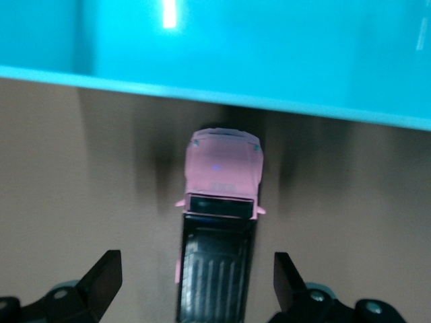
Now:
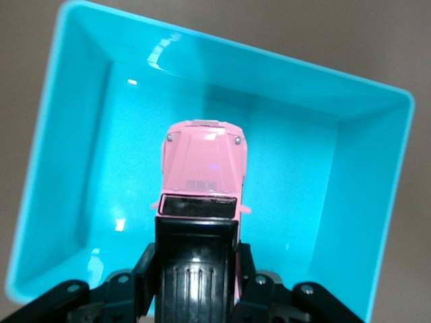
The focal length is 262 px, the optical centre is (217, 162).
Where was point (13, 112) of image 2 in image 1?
out of view
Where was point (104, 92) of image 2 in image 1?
out of view
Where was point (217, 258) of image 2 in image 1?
moved
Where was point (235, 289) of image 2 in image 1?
moved
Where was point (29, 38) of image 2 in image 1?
out of view
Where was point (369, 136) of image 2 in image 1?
out of view
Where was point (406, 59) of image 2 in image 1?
out of view
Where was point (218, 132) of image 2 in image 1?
moved
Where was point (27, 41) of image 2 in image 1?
out of view
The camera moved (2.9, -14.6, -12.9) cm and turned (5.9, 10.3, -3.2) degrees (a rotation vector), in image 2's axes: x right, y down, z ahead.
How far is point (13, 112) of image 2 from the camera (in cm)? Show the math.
In image 1: out of view, so can't triangulate
Estimated depth ≈ 28.3 cm
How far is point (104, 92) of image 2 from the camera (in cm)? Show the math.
In image 1: out of view, so can't triangulate
Estimated depth ≈ 29.6 cm
